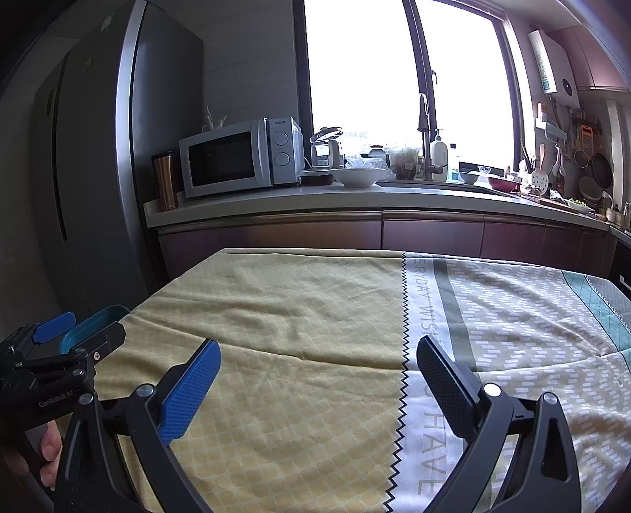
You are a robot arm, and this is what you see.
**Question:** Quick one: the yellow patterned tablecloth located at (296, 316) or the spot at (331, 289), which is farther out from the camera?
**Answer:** The spot at (331, 289), by depth.

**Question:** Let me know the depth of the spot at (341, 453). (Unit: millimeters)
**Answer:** Close to 133 millimeters.

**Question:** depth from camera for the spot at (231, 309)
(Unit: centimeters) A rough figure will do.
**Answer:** Roughly 30 centimeters.

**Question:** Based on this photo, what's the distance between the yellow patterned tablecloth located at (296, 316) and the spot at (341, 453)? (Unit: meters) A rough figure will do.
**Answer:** Estimated: 0.17 meters.

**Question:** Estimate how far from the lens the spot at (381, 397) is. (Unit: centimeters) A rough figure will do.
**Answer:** About 17 centimeters.

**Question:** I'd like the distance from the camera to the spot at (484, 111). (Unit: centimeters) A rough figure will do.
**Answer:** I'd estimate 98 centimeters.

